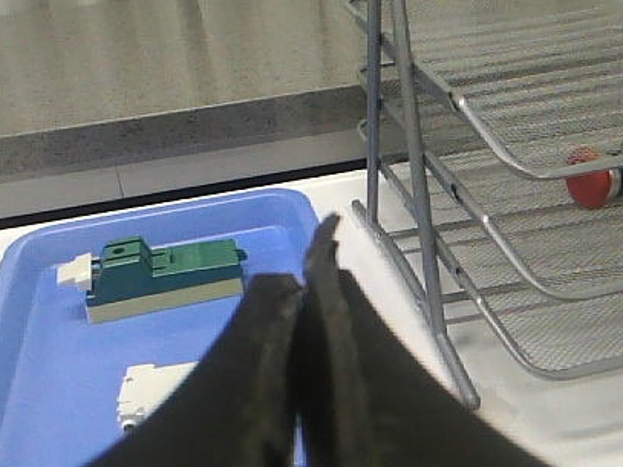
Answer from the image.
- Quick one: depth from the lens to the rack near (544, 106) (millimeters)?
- 476 millimeters.
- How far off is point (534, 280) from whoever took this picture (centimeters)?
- 38 centimeters.
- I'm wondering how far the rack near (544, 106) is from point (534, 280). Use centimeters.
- 15 centimeters.
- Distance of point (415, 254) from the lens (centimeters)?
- 59 centimeters.
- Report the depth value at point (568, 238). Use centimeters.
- 58 centimeters.
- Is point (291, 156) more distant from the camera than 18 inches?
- Yep.
